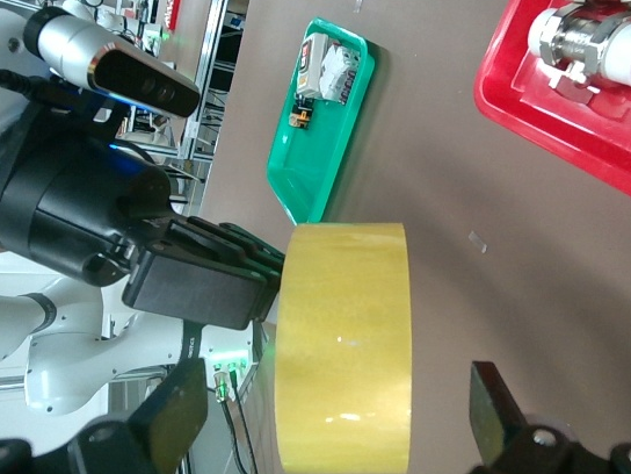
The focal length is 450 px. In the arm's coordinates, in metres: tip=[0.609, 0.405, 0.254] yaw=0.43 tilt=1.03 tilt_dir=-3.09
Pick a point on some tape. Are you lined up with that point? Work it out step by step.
Tape: at (345, 345)
Spot straight below the gripper: (343, 371)
Error right in the image ≈ 0.002 m
Error up in the image ≈ 0.009 m
Image right, in the arm's axes = (cos(yaw), sin(yaw)) = (cos(0.43), sin(0.43)) = (0.909, 0.417)
Image up, in the arm's axes = (-sin(yaw), cos(yaw)) = (-0.417, 0.909)
Move = error right × image right + error up × image up = 0.002 × (0.909, 0.417) + 0.009 × (-0.417, 0.909) = (-0.002, 0.009) m
New position = tip + move = (0.609, 0.405) + (-0.002, 0.009) = (0.607, 0.414) m
Distance to move = √((-0.002)² + 0.009²) = 0.009 m
Lined up (within 0.02 m)? 0.009 < 0.02, so yes
